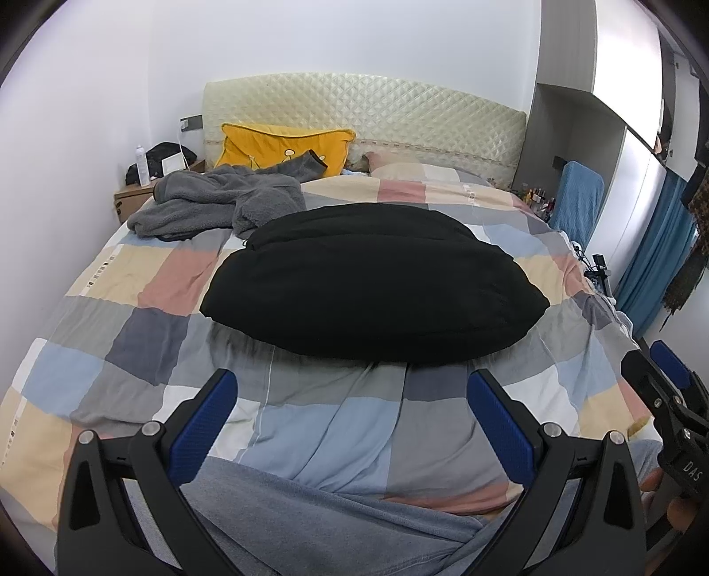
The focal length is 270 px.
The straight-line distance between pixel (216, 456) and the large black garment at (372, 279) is 0.323 m.
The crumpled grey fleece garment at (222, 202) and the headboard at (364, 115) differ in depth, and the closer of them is the crumpled grey fleece garment.
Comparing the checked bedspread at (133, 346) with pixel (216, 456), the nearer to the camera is pixel (216, 456).
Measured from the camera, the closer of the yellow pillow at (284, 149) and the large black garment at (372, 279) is the large black garment.
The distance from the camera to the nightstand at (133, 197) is 1.001 m.
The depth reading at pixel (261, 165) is 1.080 m.
